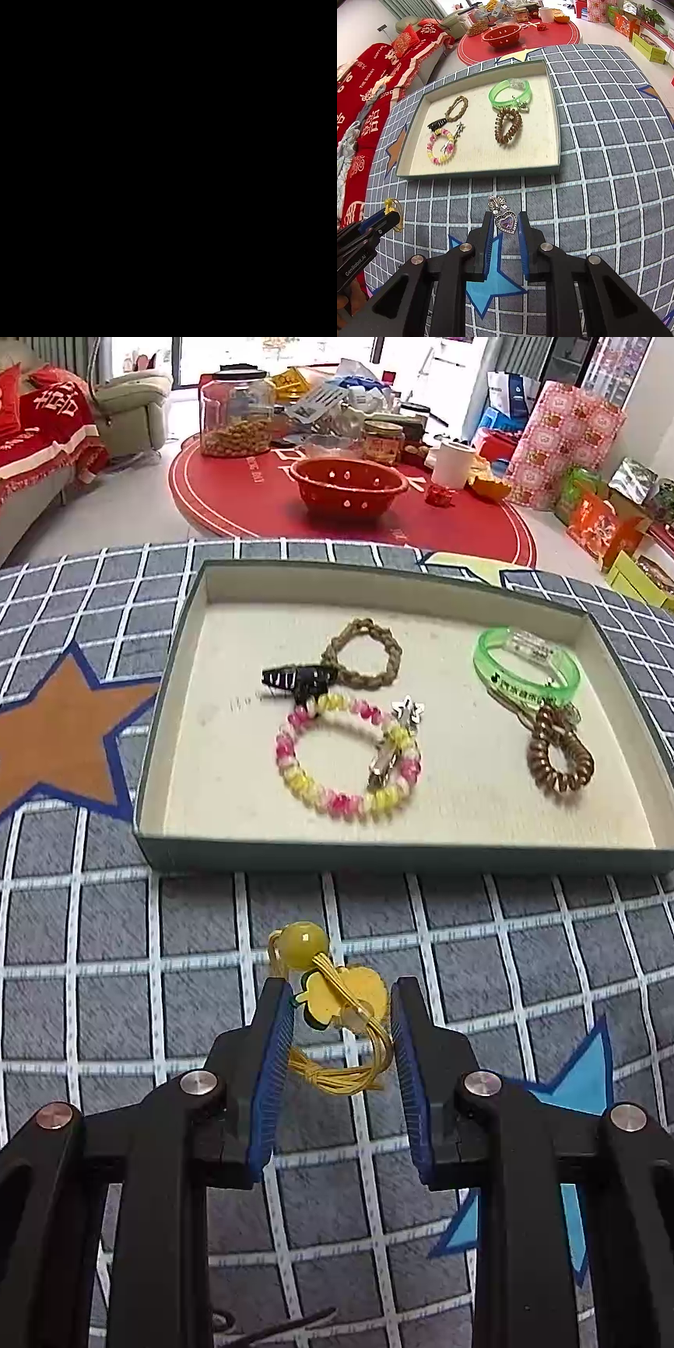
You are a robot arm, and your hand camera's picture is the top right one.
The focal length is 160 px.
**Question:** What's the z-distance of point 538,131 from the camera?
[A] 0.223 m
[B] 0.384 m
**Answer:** [A]

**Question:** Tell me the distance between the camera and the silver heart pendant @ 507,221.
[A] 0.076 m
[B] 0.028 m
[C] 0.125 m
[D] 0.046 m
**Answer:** [C]

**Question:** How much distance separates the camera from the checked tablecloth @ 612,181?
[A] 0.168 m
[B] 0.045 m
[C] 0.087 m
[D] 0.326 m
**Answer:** [A]

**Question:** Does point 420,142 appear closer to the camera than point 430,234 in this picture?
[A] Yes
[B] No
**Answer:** [B]

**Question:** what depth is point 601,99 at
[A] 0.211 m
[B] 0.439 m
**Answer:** [A]

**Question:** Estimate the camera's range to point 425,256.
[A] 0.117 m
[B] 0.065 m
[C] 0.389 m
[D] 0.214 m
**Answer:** [D]

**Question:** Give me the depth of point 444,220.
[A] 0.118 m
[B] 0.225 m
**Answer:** [B]

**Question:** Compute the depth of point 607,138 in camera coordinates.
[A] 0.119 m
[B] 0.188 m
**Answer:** [B]

